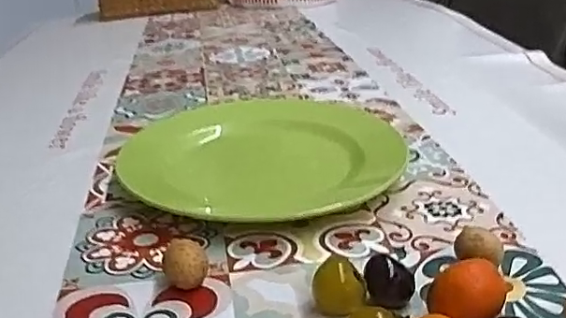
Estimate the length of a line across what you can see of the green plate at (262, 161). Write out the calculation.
Real span ≈ 21.5 cm
Opposite edges: (115, 161), (409, 161)
Span in pixels = 409 − 115 = 294 px
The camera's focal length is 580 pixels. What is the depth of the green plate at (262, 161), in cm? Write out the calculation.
Depth = focal length × real span / span in pixels = 580 × 21.5 / 294 = 42.4 cm
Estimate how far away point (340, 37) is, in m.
0.82
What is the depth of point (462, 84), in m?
0.61
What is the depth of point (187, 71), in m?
0.70
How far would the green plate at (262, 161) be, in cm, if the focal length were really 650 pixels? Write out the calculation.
Depth = focal length × real span / span in pixels = 650 × 21.5 / 294 = 47.5 cm
